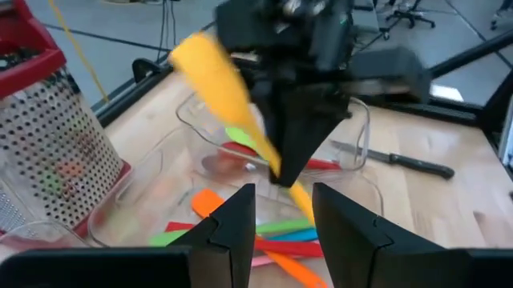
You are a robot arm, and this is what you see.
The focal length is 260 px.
- If someone pokes the left side of the yellow spatula @ x=212, y=77 from the camera's perspective, does it slide closer or farther with respect to the black-handled knife @ x=394, y=159?
- closer
- Treated as a south-up map, would the yellow spatula @ x=212, y=77 lie to the south of the black-handled knife @ x=394, y=159?
- yes
- To get the yellow spatula @ x=212, y=77 sliding away from the black-handled knife @ x=394, y=159, which side of it do I hit, left or right, camera view?
- right
- In a depth image where larger numbers mean farther from the camera, which would have the larger value, the black-handled knife @ x=394, y=159 or the yellow spatula @ x=212, y=77?
- the black-handled knife
- Someone says the black-handled knife @ x=394, y=159 is nearer to the camera than the yellow spatula @ x=212, y=77. Are they right?
- no
